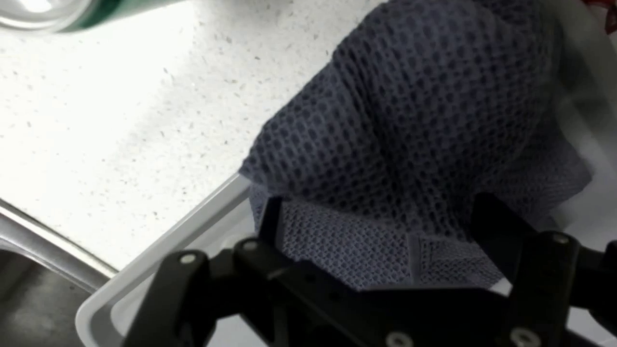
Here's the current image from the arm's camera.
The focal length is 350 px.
How much distance separates the camera from the folded slate-blue textured cloth @ x=423, y=120 in centimetres?
=> 13.3 cm, roughly.
Depth to the point at x=453, y=112, please. [centimetres]
=> About 13.1 cm from the camera.
how far away is the point at x=388, y=214 from the point at x=354, y=58
[centimetres]
=> That's roughly 6.4 cm.
If you measured from the camera, would the point at x=347, y=261 or the point at x=354, y=58 be closer?
=> The point at x=354, y=58, by the look of it.
Estimate depth: the point at x=388, y=214. [centimetres]
=> Around 14.6 cm.
